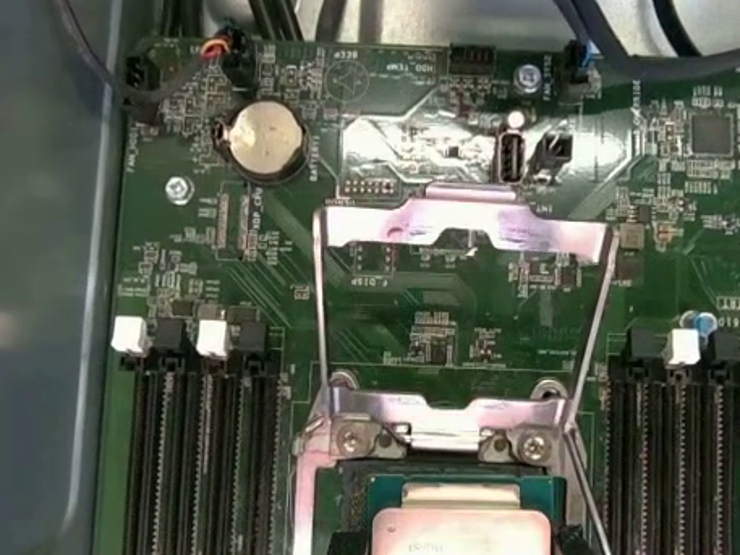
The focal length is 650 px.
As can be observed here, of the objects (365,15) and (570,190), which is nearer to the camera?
(570,190)

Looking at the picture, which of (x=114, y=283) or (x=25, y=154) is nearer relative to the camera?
(x=25, y=154)

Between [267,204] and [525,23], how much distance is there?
0.095 metres

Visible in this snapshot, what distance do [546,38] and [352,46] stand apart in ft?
0.196

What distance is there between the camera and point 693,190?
0.559 ft

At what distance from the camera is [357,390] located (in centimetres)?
17.0

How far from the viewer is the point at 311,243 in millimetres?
173

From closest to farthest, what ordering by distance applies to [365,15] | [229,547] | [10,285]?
[10,285] → [229,547] → [365,15]

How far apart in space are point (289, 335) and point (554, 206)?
0.080 m

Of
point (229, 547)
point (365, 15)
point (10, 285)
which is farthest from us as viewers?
point (365, 15)

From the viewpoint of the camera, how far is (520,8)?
0.194 m

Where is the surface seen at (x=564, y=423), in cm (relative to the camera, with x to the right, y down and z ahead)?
(5.1, 3.8, 16.5)

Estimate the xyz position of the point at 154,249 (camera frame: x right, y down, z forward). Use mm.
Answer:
(-58, -7, 179)

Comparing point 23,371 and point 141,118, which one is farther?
point 141,118

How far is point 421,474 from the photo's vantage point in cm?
15.5

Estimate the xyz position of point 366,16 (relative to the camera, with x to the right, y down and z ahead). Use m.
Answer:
(-0.001, -0.080, 0.199)

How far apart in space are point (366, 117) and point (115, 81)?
0.063 m

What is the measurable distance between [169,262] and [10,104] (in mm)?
55

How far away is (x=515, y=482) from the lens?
152 millimetres

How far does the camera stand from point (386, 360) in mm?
171

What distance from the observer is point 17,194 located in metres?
0.142

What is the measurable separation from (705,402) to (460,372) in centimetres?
6.4

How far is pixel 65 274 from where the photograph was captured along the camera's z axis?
16.1 cm
